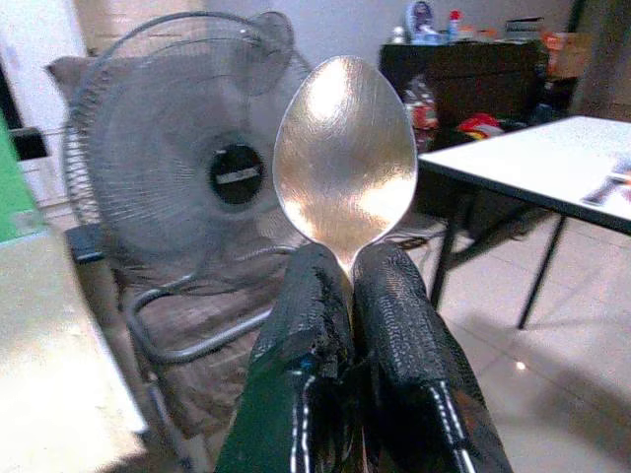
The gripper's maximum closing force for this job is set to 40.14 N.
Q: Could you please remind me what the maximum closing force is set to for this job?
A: The maximum closing force is set to 40.14 N.
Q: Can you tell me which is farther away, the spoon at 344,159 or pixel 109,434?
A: Looks like pixel 109,434.
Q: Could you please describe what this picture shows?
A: A gripper with black textured fingers holds up a spoon in a room with a large fan, a white-topped table and a pale tiled floor.
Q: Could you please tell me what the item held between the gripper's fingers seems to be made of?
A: It seems to be made of shiny metal.
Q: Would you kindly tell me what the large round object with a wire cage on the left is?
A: It is an electric fan.
